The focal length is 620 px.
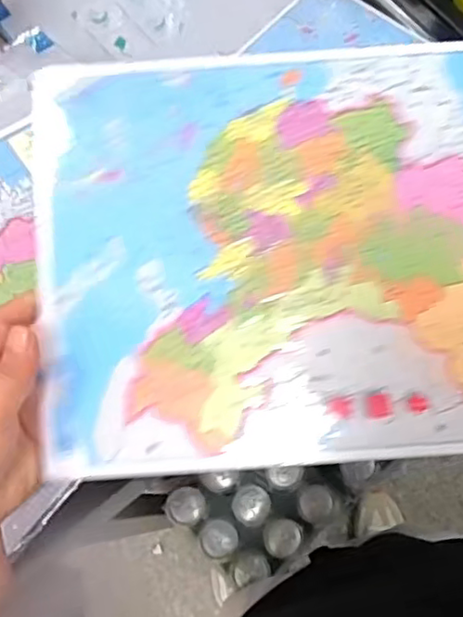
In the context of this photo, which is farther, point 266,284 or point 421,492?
point 421,492

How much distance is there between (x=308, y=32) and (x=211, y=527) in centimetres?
66.4

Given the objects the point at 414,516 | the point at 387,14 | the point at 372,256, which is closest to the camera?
the point at 372,256

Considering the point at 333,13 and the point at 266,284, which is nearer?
the point at 266,284

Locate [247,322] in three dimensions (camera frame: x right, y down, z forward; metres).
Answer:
(0.012, 0.009, 0.390)

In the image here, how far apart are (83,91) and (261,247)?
0.151 meters

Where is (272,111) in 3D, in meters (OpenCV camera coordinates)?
(0.029, -0.127, 0.405)

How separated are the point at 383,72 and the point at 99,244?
0.697 feet

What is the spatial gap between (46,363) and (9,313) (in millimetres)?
37

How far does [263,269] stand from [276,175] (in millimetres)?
61

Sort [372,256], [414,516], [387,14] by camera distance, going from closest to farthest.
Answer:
[372,256]
[387,14]
[414,516]

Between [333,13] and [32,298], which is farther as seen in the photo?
[333,13]

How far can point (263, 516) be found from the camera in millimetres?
870

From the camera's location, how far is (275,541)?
2.817 ft

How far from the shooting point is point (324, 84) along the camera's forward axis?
402 millimetres

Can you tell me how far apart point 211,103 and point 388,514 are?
1.058m

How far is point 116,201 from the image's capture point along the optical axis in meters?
0.409

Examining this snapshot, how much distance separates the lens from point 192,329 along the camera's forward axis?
1.293 ft

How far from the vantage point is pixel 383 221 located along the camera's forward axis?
0.381m

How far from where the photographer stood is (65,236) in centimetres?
40.8

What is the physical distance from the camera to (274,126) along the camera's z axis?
40.1 cm

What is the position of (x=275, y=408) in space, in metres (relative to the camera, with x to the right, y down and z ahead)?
(0.029, 0.062, 0.382)

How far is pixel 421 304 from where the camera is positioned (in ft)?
1.216
